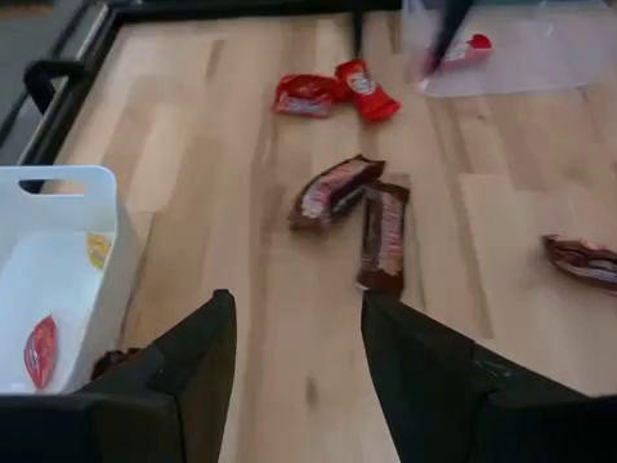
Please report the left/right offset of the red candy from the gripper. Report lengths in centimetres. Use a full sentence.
The off-center distance of the red candy from the gripper centerline is 17.5 cm to the left.
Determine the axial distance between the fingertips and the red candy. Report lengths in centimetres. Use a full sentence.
Counting only the direction the gripper points, the red candy is ahead of the jaw tips by 16.1 cm.
